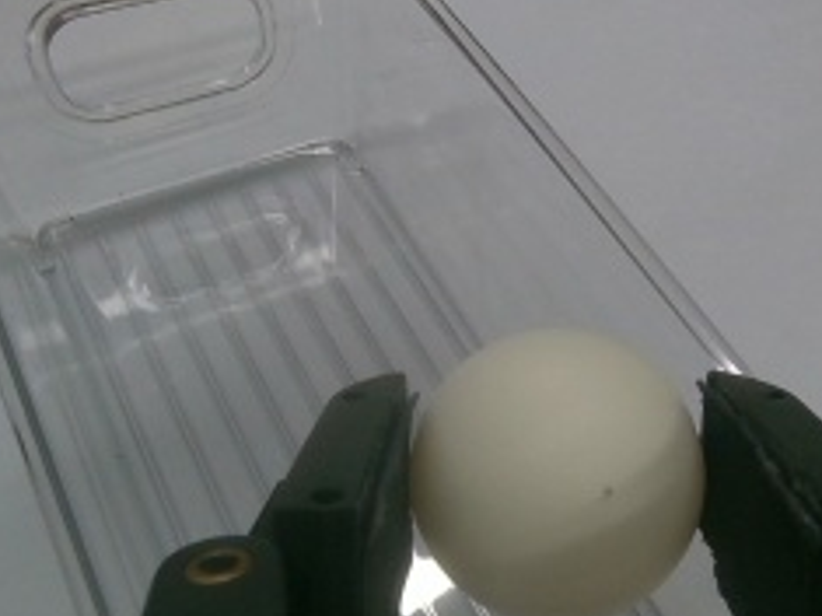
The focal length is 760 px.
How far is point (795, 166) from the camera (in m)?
0.249
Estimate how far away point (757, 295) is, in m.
0.220
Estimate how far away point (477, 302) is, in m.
0.207
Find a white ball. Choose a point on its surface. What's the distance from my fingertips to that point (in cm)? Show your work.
Where the fingertips would meet: at (551, 432), depth ≈ 11.2 cm
White ball: at (557, 463), depth ≈ 8.4 cm
Forward = object depth - fingertip depth = 8.4 - 11.2 = -2.8 cm
Right of the fingertips ≈ -0.2 cm
Down from the fingertips ≈ 0.2 cm
Total distance = sqrt(forward^2 + right^2 + down^2) = sqrt((-2.8)^2 + (-0.2)^2 + 0.2^2) = 2.8 cm
